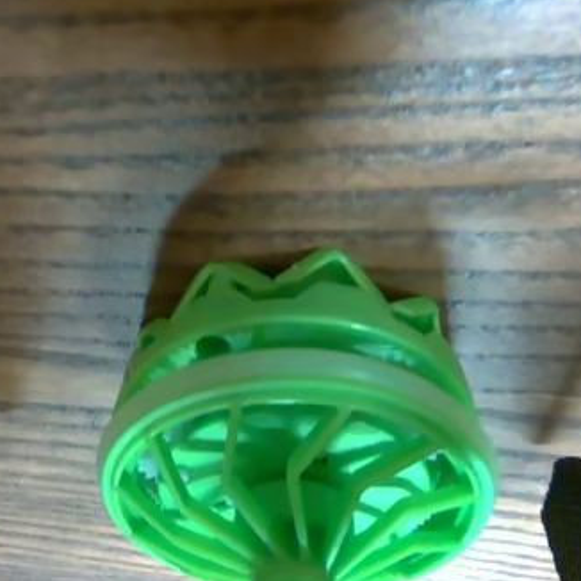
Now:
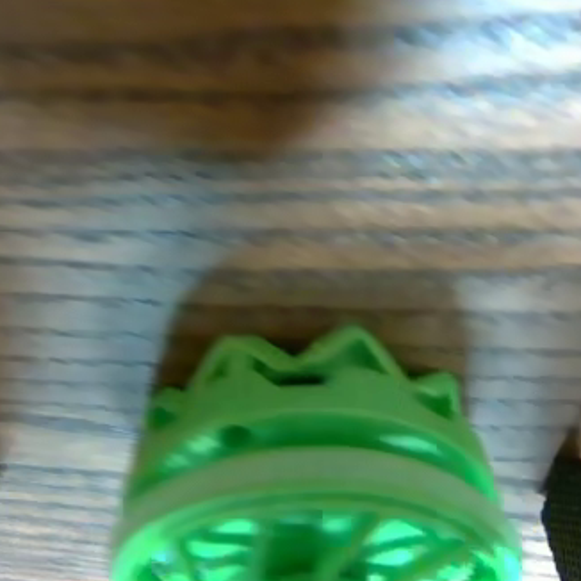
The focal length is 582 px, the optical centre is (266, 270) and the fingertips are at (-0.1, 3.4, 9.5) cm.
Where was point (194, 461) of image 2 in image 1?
[172, 370]
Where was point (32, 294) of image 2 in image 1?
[27, 226]
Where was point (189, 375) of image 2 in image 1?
[176, 303]
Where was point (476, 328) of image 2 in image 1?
[452, 251]
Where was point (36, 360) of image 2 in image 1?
[35, 293]
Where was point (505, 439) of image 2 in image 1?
[492, 369]
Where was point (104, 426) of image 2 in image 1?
[101, 361]
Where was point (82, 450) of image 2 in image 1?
[83, 385]
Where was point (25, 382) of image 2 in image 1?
[27, 316]
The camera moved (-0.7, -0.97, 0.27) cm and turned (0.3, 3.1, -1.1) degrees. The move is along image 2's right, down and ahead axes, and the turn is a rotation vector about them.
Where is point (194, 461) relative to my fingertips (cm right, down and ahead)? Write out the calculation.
Same point in image 1: (172, 370)
Lens distortion: small
With the camera's turn undone = (172, 370) rotated by (-0.3, -3.1, 1.1) degrees = (137, 372)
Shift in y = 372 - 461 = -89 px
Pixels from centre = 372 - 270 = 102 px
Depth = (focal length × move down - pixels from centre × move ahead) / shift = (582 × (-0.97) - 102 × 0.27) / (-89) = (-564.54 - 27.54) / (-89) = -592.08 / (-89) = 6.7 cm
Right of the camera = (x - centre x) × depth / focal length = (194 - 266) × 6.7 / 582 = -0.8 cm
Down from the camera = (y - centre y) × depth / focal length = (461 - 270) × 6.7 / 582 = 2.2 cm
From the fingertips = (right, down, depth) - fingertips = (-0.8, 2.2, 6.7) - (-0.1, 3.4, 9.5) = (-0.7, -1.2, -2.8) cm
Between the fingers? no
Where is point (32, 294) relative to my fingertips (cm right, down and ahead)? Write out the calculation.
Same point in image 1: (27, 226)
Lens distortion: small
With the camera's turn undone = (27, 226) rotated by (-0.3, -3.1, 1.1) degrees = (-10, 223)
Shift in y = 223 - 294 = -71 px
Pixels from centre = 223 - 270 = -47 px
Depth = (focal length × move down - pixels from centre × move ahead) / shift = (582 × (-0.97) - (-47) × 0.27) / (-71) = (-564.54 - (-12.69)) / (-71) = -551.85 / (-71) = 7.8 cm
Right of the camera = (x - centre x) × depth / focal length = (32 - 266) × 7.8 / 582 = -3.1 cm
Down from the camera = (y - centre y) × depth / focal length = (294 - 270) × 7.8 / 582 = 0.3 cm
From the fingertips = (right, down, depth) - fingertips = (-3.1, 0.3, 7.8) - (-0.1, 3.4, 9.5) = (-3.0, -3.1, -1.7) cm
Between the fingers? no
